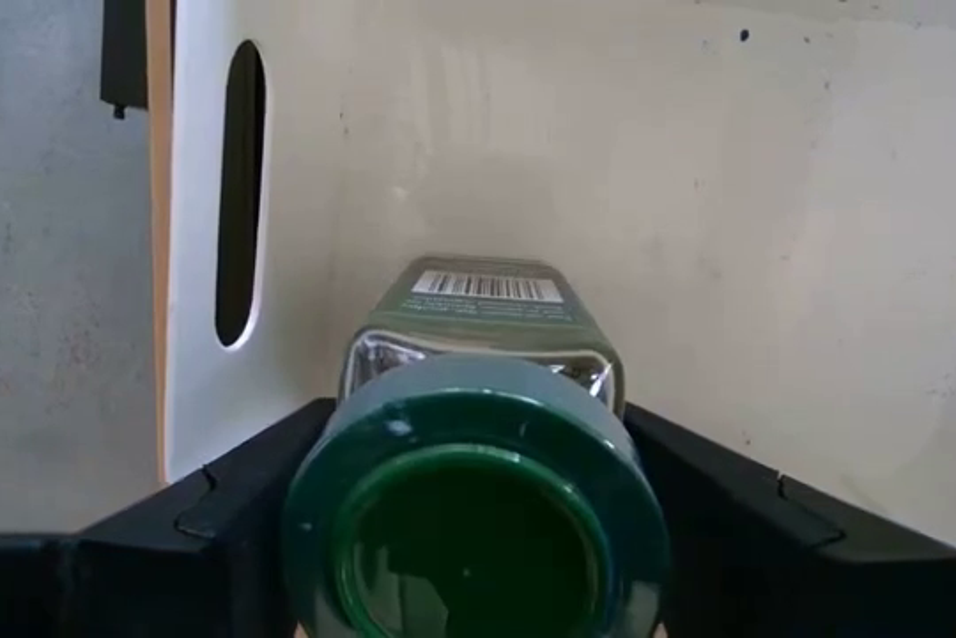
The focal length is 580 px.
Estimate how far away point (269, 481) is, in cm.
7.2
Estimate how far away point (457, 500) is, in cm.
6.2
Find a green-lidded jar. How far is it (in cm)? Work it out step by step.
Pixel: (475, 530)
Opposite edges: (291, 494), (652, 494)
Span in the image = 652 - 291 = 361 px
True span ~ 4.0 cm
Distance = focal length * true span / span in the image = 580 * 4.0 / 361 = 6.4 cm
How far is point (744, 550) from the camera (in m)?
0.07
